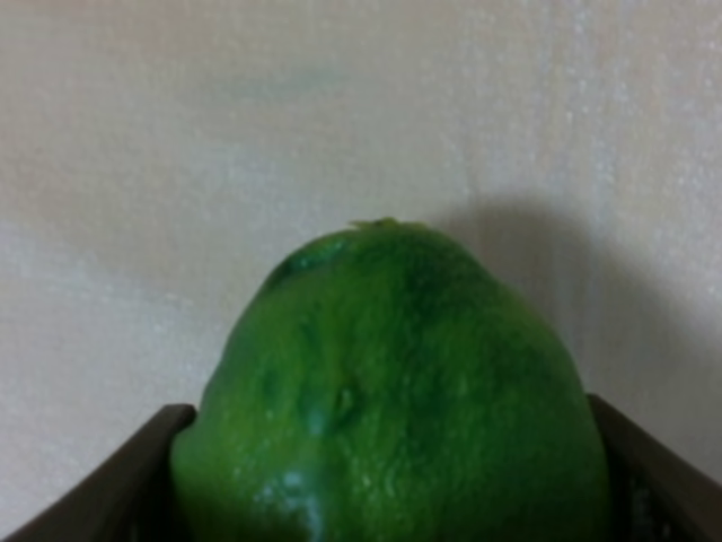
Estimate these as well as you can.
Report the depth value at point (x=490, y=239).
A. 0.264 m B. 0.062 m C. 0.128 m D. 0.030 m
C
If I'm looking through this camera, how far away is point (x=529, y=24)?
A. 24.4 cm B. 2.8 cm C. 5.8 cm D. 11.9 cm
D
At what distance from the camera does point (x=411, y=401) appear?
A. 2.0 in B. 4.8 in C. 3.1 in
C
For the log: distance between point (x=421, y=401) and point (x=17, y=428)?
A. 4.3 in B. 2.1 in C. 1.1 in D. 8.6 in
A
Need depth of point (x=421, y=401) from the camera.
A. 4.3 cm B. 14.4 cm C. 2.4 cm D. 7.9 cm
D
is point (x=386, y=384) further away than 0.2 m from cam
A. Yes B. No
B
